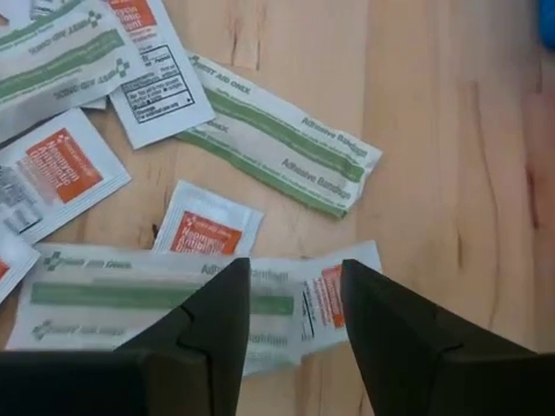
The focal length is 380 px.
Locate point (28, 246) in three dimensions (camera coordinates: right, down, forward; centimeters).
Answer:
(-8.1, 1.3, 11.8)

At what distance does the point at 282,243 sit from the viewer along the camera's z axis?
137 mm

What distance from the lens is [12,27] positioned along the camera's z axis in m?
0.127

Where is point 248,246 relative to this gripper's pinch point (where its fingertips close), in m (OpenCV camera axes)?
(-0.016, -0.005, 0.025)

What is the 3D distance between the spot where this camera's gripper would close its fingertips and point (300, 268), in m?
0.028

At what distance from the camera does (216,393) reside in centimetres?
6.4

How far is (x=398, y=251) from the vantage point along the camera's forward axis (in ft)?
0.482

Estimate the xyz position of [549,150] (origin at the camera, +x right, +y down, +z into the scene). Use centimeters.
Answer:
(12.1, -2.5, 17.2)

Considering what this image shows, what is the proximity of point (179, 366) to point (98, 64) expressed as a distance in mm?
125

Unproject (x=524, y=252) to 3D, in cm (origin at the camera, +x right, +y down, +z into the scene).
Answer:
(10.2, 1.8, 15.9)

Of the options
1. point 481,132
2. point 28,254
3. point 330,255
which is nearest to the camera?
point 28,254

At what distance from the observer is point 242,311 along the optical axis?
0.086 meters

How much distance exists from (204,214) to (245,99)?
0.047m

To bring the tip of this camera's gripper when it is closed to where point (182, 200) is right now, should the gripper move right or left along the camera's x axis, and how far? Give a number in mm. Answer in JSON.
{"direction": "left", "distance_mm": 39}

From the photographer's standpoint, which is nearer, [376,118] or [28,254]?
[28,254]

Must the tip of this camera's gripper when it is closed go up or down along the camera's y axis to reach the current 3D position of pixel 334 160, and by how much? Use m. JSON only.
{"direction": "up", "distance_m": 0.037}

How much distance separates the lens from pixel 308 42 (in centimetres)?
15.5

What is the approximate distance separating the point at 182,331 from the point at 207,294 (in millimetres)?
17

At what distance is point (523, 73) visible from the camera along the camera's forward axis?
176 millimetres

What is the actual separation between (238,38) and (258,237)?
0.260 feet

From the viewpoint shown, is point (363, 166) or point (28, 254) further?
point (363, 166)

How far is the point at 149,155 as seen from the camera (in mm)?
132

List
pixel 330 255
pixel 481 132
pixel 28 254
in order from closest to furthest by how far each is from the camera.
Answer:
pixel 28 254 < pixel 330 255 < pixel 481 132

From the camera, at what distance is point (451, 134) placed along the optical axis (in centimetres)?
16.2

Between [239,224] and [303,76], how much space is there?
65mm
